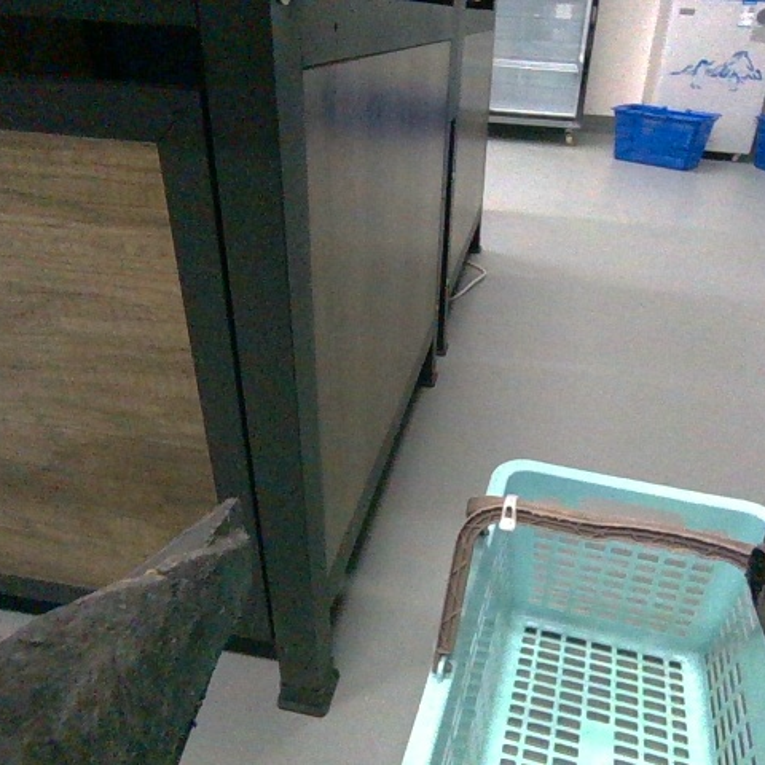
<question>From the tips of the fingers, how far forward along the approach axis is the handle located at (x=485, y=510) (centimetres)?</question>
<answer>Moving straight along its axis, the tool tip reaches the level of the handle located at (x=485, y=510) after 28.1 centimetres.</answer>
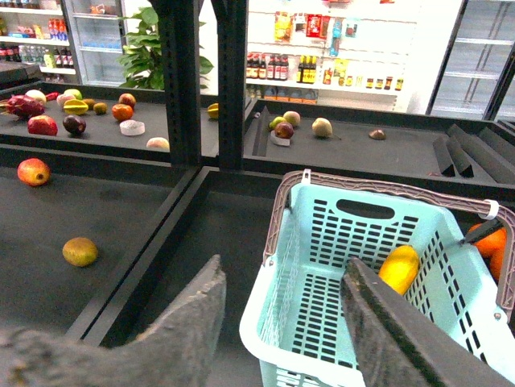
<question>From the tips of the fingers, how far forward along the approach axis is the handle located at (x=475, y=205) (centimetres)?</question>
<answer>Moving straight along its axis, the tool tip reaches the level of the handle located at (x=475, y=205) after 23.5 centimetres.</answer>
